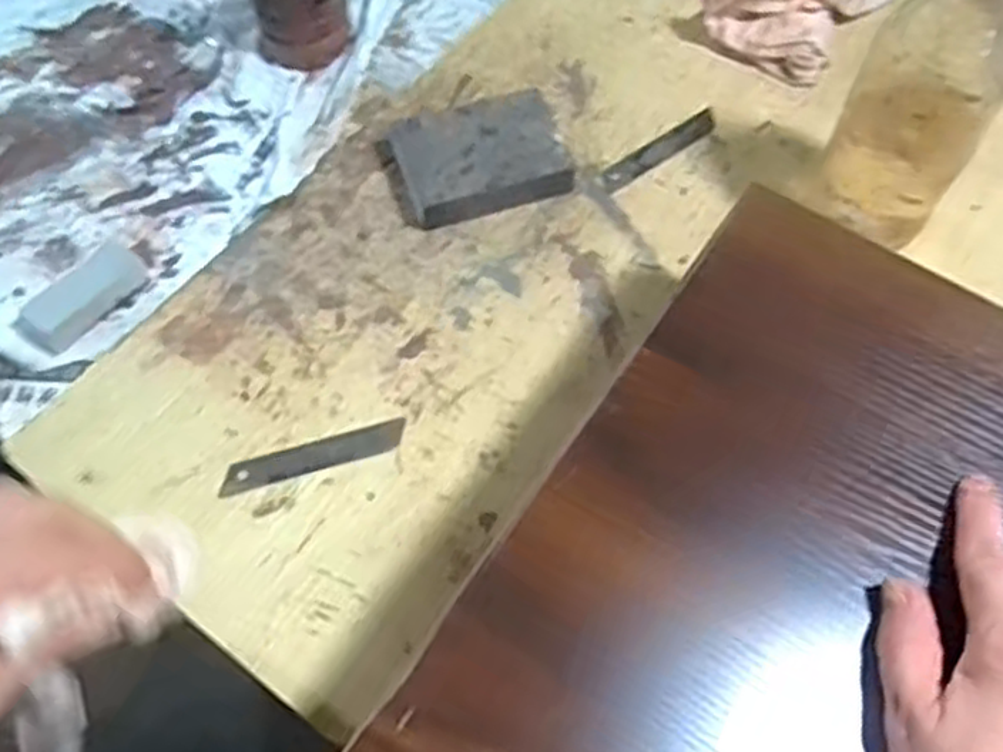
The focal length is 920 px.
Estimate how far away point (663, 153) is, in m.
0.59
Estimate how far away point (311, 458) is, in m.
0.48
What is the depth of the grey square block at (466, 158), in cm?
56.9
